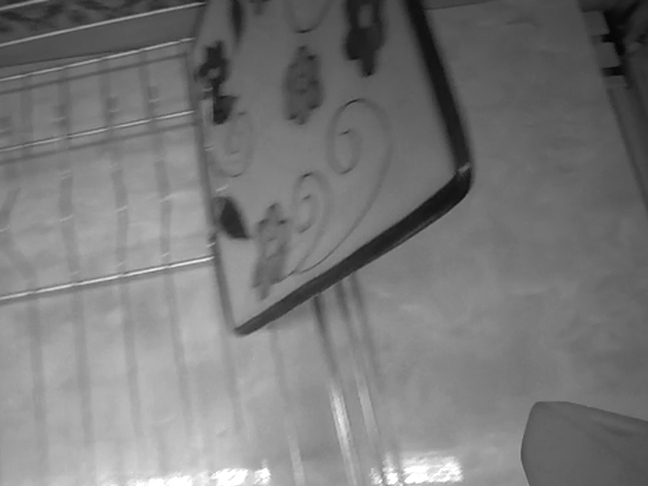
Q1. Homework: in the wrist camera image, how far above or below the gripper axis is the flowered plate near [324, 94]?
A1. 21 millimetres up

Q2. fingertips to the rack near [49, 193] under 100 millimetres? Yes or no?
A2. no

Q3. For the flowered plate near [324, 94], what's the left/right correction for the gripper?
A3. 30 millimetres to the right

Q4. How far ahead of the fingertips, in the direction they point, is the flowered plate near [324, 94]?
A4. about 165 millimetres

